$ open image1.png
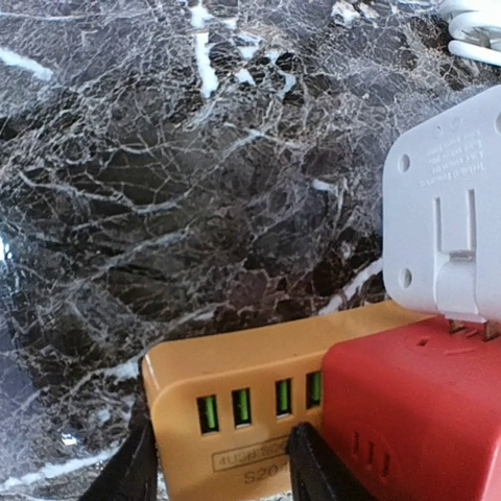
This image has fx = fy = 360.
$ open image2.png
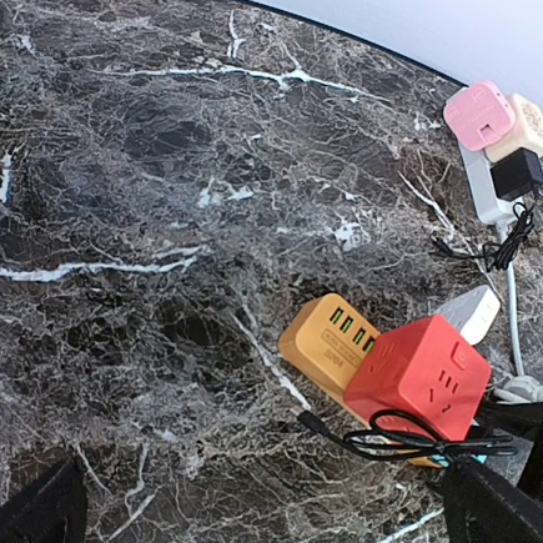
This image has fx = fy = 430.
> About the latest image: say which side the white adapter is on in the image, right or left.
right
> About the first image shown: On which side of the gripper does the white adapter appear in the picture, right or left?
right
